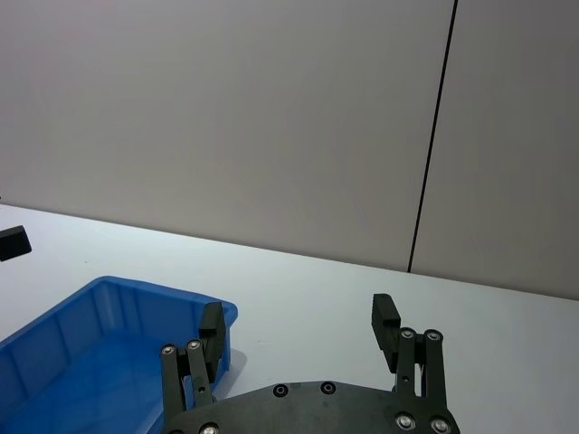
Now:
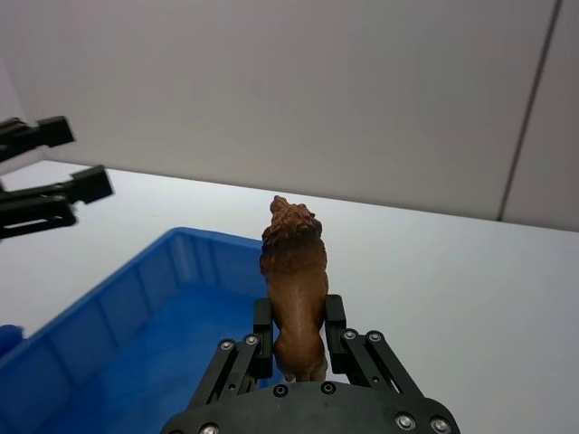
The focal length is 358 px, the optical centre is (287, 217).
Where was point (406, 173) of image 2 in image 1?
[328, 227]
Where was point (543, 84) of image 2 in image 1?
[432, 159]
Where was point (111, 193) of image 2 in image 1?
[30, 250]
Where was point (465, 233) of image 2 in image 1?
[377, 283]
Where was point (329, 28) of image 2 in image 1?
[260, 100]
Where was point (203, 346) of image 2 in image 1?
[119, 395]
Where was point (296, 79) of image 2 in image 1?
[230, 140]
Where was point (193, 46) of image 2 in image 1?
[136, 104]
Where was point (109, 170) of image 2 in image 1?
[42, 213]
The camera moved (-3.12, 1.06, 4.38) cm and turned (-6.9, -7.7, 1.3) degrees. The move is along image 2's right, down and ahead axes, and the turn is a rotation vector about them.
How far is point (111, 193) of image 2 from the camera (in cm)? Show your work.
Same point in image 1: (30, 250)
Lens distortion: small
Corrected for the turn = (30, 250) rotated by (6.9, 7.7, -1.3) degrees = (98, 211)
Parallax in y = 211 - 193 = 18 px
Pixels from centre = 211 - 217 = -6 px
Depth = (focal length * move down - pixels from centre * move ahead) / parallax = (358 * 1.06 - (-6) * 4.38) / 18 = (379.48 - (-26.28)) / 18 = 405.76 / 18 = 22.5 cm
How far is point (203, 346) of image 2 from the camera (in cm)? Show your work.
Same point in image 1: (119, 395)
Lens distortion: small
Corrected for the turn = (119, 395) rotated by (6.9, 7.7, -1.3) degrees = (184, 340)
Parallax in x = 184 - 203 = -19 px
Pixels from centre = 184 - 287 = -103 px
Depth = (focal length * move right - pixels from centre * move ahead) / parallax = (358 * (-3.12) - (-103) * 4.38) / (-19) = (-1116.96 - (-451.14)) / (-19) = -665.82 / (-19) = 35.0 cm
